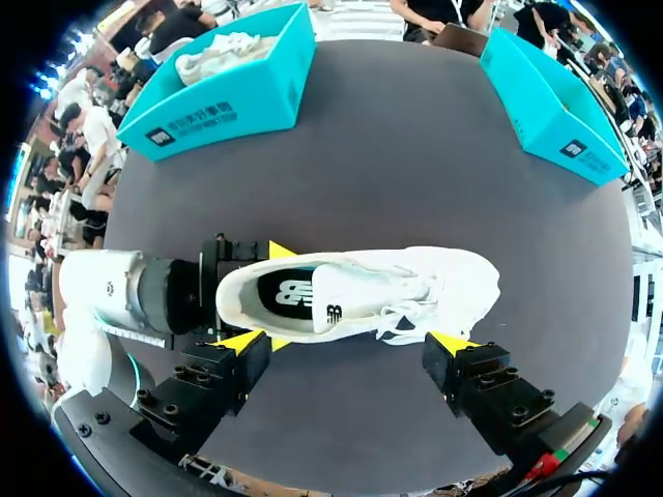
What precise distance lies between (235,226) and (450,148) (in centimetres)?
33.8

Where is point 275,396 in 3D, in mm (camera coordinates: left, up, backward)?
(100, -197, -246)

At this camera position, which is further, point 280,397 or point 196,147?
point 196,147

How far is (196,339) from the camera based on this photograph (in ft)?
0.864

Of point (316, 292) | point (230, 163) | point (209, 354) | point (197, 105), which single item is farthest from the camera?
point (230, 163)

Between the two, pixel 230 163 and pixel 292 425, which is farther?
pixel 230 163

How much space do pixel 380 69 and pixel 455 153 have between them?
0.764ft

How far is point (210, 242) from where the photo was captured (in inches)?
7.84

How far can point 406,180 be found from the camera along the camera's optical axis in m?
0.274

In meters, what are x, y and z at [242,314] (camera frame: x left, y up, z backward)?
(0.089, -0.051, -0.167)

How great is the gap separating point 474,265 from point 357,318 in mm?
131

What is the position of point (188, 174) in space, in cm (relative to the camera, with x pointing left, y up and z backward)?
(29.2, 14.8, -30.3)

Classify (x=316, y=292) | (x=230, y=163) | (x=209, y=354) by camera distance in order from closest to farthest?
(x=209, y=354)
(x=316, y=292)
(x=230, y=163)

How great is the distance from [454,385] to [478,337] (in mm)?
227

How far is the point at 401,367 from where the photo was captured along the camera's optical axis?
24.3cm

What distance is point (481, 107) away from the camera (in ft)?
0.936

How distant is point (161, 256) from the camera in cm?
28.7

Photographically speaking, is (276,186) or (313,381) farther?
(276,186)

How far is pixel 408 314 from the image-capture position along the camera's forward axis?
17.7cm

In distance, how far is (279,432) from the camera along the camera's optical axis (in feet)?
0.778

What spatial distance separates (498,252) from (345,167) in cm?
24.7

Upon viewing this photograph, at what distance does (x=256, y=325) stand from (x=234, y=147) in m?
0.298

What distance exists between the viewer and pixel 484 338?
0.787 feet
